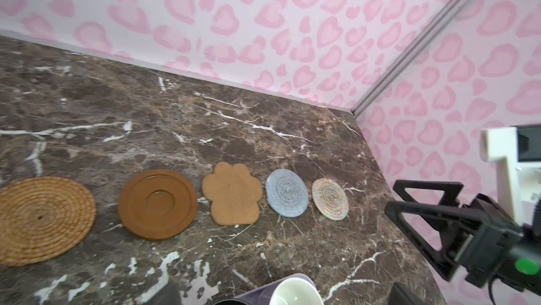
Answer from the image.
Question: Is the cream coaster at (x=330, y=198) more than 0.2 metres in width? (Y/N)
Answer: N.

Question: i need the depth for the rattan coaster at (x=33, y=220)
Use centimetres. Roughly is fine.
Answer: It's roughly 27 centimetres from the lens.

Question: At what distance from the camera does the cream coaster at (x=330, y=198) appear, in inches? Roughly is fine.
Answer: Around 21 inches.

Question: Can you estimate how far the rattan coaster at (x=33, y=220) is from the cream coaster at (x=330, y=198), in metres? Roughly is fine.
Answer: Around 0.49 metres.

